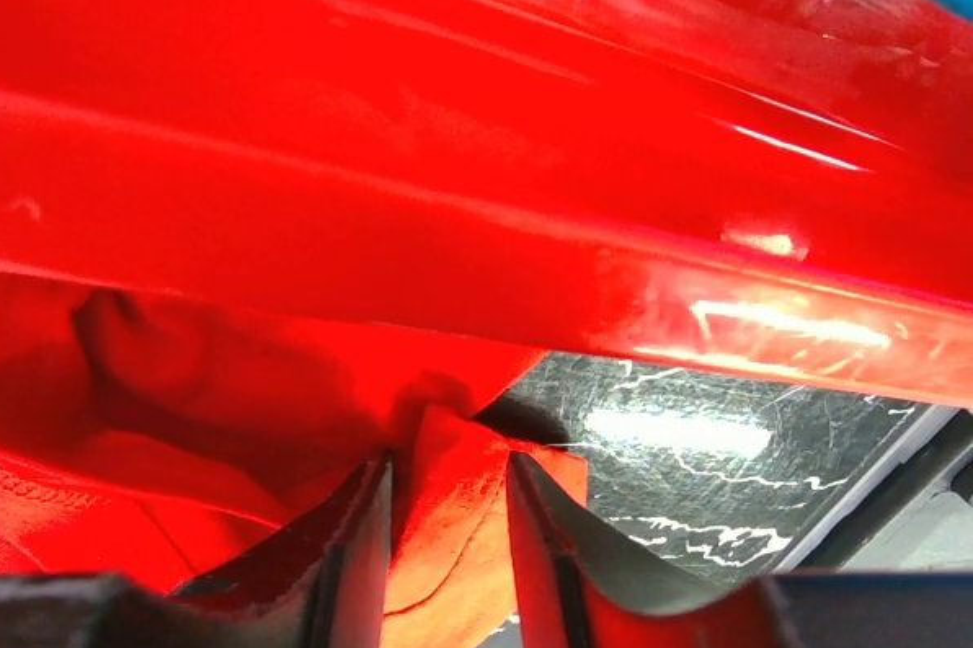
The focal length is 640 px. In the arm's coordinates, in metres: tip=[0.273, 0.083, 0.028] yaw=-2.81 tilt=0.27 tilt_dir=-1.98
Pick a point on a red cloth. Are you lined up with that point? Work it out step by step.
Red cloth: at (147, 434)
Where the gripper would land: (445, 453)
Error right in the picture ≈ -0.066 m
Error up in the picture ≈ 0.011 m
Picture right, in the arm's axes = (cos(yaw), sin(yaw)) = (cos(-2.81), sin(-2.81)) = (-0.946, -0.326)
Picture up, in the arm's axes = (-sin(yaw), cos(yaw)) = (0.326, -0.946)
Move = error right × picture right + error up × picture up = -0.066 × (-0.946, -0.326) + 0.011 × (0.326, -0.946) = (0.066, 0.011) m
New position = tip + move = (0.273, 0.083) + (0.066, 0.011) = (0.339, 0.094) m
Distance to move = √(0.066² + 0.011²) = 0.067 m
Lined up (within 0.02 m)? 0.067 ≥ 0.02, so no
